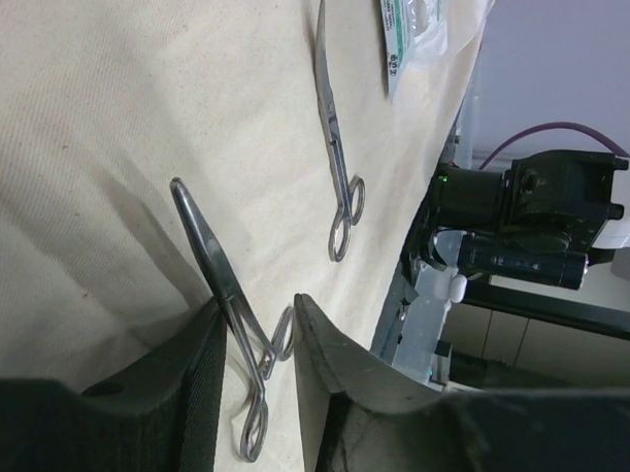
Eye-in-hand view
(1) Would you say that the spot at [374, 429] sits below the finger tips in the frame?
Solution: yes
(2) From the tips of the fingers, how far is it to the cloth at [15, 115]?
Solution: approximately 9.4 centimeters
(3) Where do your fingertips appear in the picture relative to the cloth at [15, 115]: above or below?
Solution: below
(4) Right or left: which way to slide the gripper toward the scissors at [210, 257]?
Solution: left
